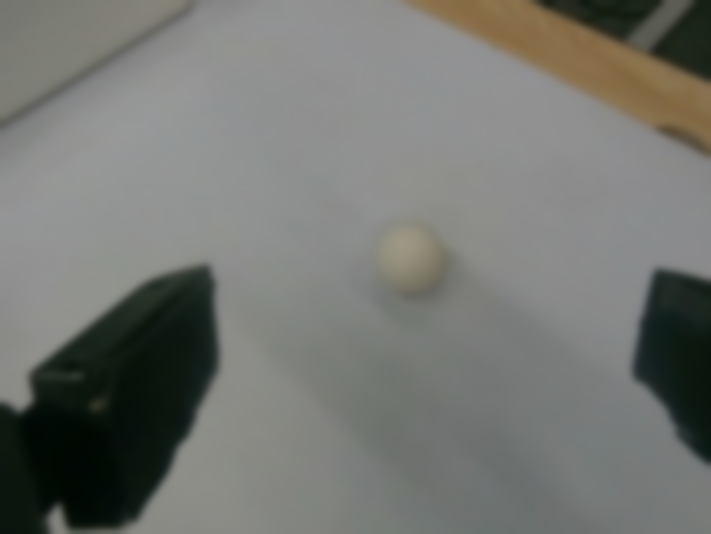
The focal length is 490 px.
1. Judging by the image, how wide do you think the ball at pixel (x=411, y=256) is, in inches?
1.6
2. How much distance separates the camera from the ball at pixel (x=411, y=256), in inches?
9.9
